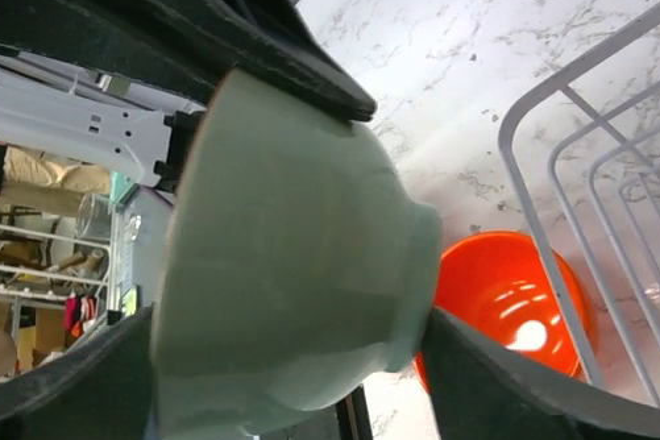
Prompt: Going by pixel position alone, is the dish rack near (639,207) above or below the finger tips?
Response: Above

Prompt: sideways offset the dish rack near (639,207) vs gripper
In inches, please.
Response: Right 7.9 in

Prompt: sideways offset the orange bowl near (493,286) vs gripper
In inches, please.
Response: Right 4.9 in

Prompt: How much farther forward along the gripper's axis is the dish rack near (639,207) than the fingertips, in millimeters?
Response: 126 mm

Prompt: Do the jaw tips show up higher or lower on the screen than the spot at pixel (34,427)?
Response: Higher

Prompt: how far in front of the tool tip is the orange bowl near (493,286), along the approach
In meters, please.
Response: 0.108 m

